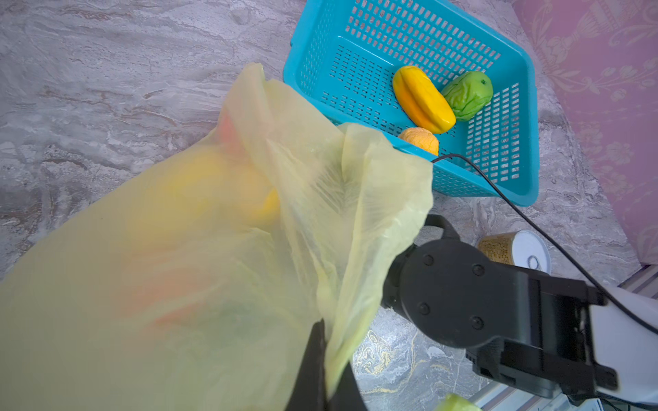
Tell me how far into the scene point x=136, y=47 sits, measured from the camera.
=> 30.8 centimeters
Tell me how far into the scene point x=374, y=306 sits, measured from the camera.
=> 8.6 centimeters
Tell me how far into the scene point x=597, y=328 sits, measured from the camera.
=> 14.2 centimeters
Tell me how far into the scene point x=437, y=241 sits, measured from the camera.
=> 15.0 centimeters
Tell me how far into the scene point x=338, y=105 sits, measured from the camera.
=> 37.4 centimeters
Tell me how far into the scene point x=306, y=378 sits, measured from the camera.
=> 6.6 centimeters
